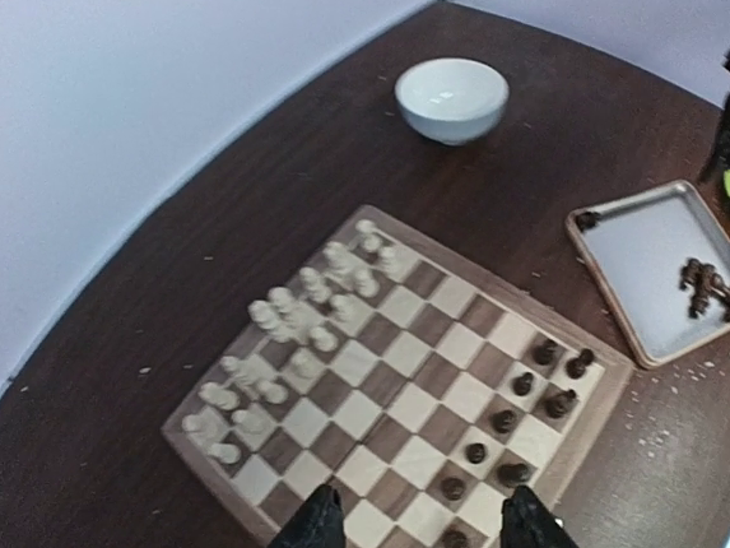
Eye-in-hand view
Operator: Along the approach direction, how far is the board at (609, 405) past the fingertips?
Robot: approximately 0.173 metres
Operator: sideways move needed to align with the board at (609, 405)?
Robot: 0.144 metres to the right
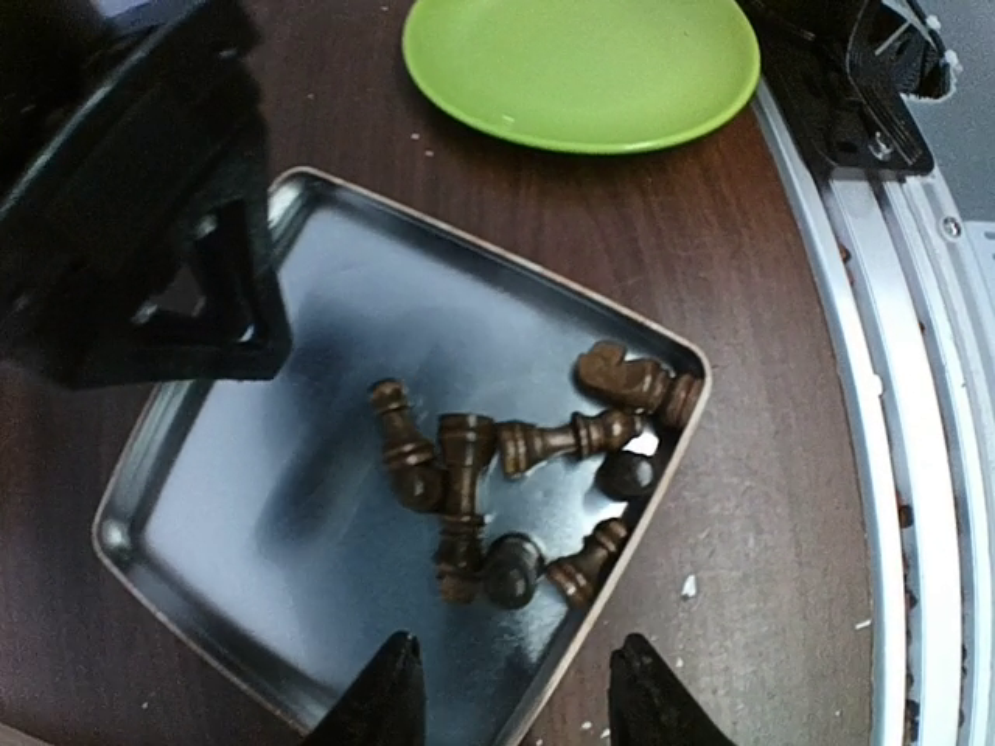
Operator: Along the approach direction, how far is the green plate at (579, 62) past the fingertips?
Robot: approximately 0.166 metres
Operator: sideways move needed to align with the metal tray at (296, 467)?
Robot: 0.074 metres to the left
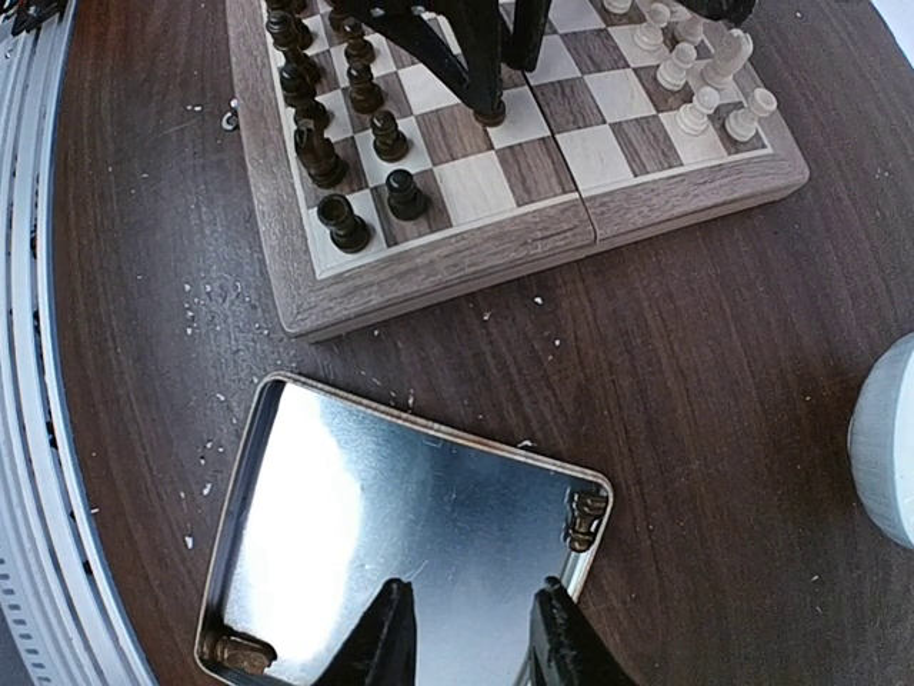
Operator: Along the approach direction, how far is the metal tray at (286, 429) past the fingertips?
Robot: approximately 0.118 metres
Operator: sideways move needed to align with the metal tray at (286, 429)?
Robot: 0.085 metres to the left
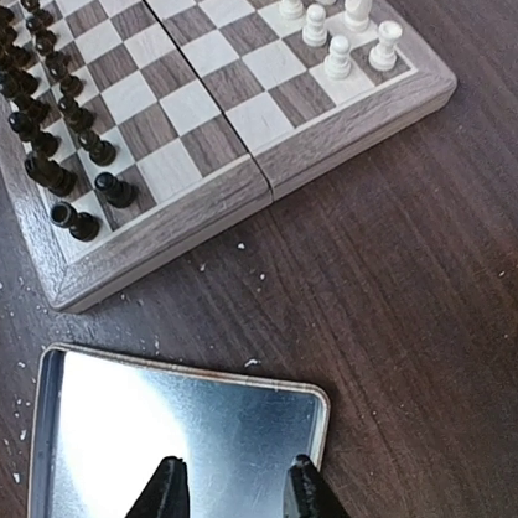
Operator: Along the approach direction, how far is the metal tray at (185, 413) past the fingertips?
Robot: approximately 0.107 metres
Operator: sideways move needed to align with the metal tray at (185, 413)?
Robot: 0.026 metres to the left
